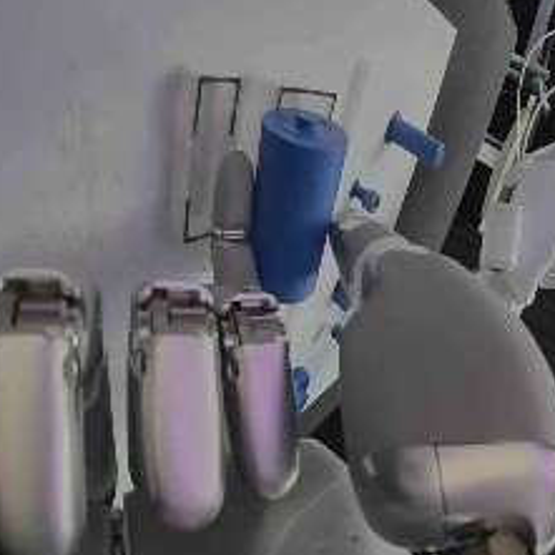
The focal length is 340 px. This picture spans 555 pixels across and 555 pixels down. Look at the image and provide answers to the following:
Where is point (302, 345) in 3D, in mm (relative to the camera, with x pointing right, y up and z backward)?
(23, -50, -308)

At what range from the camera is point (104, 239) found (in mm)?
122

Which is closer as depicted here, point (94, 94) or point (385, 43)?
point (94, 94)

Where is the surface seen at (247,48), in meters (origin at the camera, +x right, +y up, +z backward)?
(-0.013, 0.077, -0.129)

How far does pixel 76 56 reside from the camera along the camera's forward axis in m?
0.085

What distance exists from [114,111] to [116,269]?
5.3cm

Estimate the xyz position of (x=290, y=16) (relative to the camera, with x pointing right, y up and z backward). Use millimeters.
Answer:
(5, 95, -135)

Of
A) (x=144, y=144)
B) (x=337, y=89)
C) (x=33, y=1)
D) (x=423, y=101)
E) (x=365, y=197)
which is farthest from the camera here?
(x=423, y=101)

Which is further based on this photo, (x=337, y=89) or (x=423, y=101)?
(x=423, y=101)

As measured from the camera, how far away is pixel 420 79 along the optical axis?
0.251 metres

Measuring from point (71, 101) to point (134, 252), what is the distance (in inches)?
2.26

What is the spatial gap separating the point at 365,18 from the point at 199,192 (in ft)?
0.428

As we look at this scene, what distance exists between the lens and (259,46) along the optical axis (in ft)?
0.434

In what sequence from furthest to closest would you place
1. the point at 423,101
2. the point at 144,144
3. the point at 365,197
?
the point at 423,101, the point at 365,197, the point at 144,144

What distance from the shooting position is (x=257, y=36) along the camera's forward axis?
0.423 feet

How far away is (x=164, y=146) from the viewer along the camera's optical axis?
124 millimetres

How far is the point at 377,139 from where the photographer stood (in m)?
0.231

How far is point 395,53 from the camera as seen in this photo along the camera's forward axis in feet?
0.682

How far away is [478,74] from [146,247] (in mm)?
462

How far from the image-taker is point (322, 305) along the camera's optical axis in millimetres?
293

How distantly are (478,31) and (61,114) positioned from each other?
1.420 ft

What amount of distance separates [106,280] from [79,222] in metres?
0.025

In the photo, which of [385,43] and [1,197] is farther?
[385,43]
